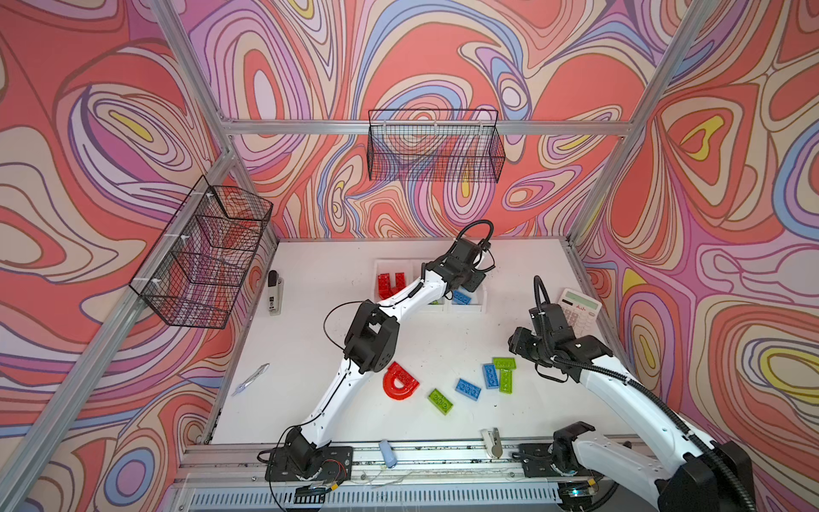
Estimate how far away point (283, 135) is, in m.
0.959
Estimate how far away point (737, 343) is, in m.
0.640
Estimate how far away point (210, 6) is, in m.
0.724
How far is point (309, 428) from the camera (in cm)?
64.6
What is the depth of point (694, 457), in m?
0.408
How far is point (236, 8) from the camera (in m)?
0.727
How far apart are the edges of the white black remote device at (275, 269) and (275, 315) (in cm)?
16.2
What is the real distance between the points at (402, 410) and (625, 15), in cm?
113.2
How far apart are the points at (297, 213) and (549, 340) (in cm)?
97.1
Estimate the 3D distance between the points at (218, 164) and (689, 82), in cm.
125.6
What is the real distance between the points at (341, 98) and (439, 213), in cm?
52.0
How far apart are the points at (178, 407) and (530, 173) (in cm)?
121.7
